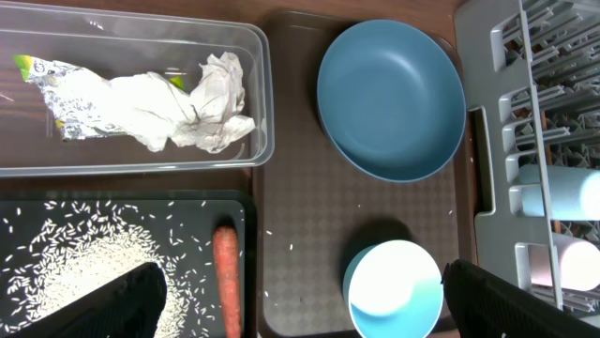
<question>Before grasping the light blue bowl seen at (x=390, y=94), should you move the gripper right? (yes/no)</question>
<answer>yes</answer>
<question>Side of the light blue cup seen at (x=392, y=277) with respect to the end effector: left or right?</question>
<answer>The light blue cup seen at (x=392, y=277)? right.</answer>
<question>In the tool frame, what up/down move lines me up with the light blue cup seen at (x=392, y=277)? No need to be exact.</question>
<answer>You'd move 224 mm down.</answer>
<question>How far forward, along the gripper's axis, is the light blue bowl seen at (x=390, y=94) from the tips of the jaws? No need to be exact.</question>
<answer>Around 355 mm forward.</answer>
